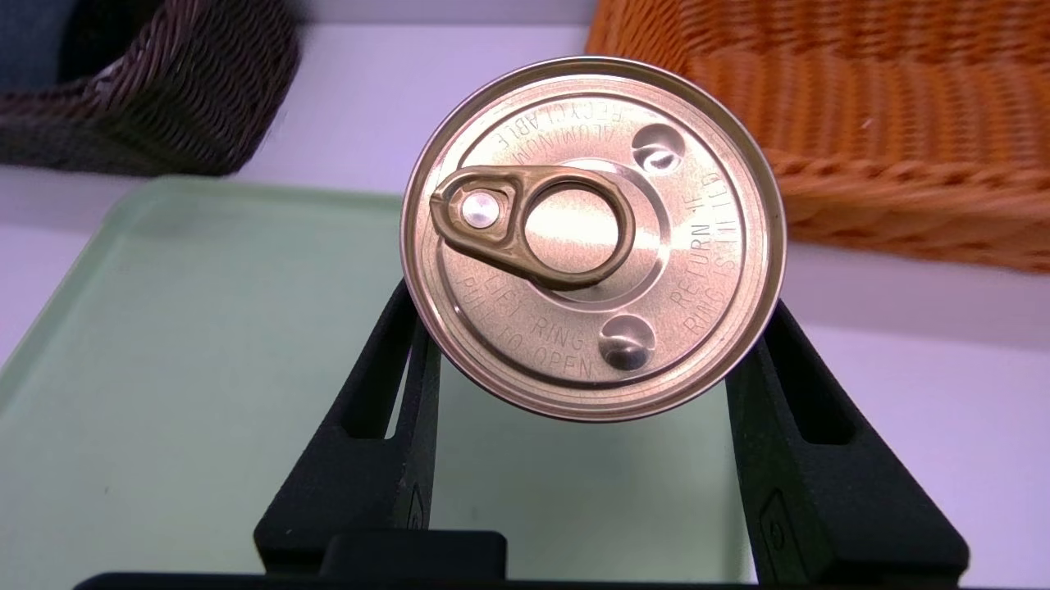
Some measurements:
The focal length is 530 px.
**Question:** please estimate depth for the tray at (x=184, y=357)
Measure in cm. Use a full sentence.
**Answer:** From the lens, the tray at (x=184, y=357) is about 28.6 cm away.

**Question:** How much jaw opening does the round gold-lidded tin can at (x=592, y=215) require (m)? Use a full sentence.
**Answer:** A gripper closing on the round gold-lidded tin can at (x=592, y=215) needs an opening of about 0.072 m.

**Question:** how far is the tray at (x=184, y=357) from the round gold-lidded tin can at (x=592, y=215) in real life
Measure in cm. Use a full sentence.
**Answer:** The tray at (x=184, y=357) lies at a distance from the round gold-lidded tin can at (x=592, y=215) of about 27.7 cm.

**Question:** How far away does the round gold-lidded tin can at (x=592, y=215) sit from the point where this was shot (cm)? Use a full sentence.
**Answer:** The depth of the round gold-lidded tin can at (x=592, y=215) is 9.8 cm.

